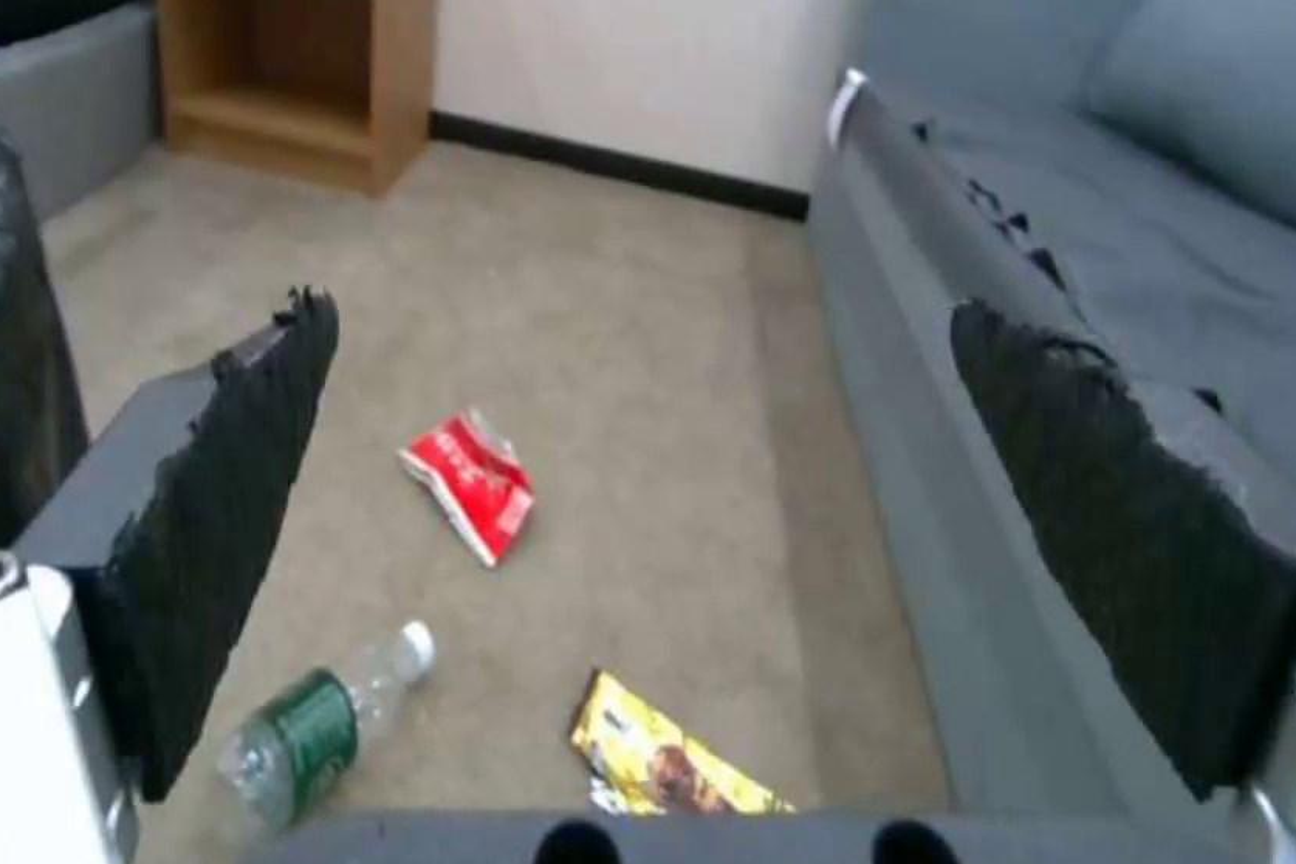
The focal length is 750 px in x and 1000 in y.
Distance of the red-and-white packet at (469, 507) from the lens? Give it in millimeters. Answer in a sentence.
The camera is separated from the red-and-white packet at (469, 507) by 772 mm.
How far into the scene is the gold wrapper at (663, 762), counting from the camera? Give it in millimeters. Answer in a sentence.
In this image, the depth of the gold wrapper at (663, 762) is roughly 587 mm.
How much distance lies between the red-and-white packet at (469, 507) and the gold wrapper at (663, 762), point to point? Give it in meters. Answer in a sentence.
The 3D distance between the red-and-white packet at (469, 507) and the gold wrapper at (663, 762) comes to 0.283 m.
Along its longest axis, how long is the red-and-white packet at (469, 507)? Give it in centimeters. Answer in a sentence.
End to end, the red-and-white packet at (469, 507) spans about 15.1 cm.
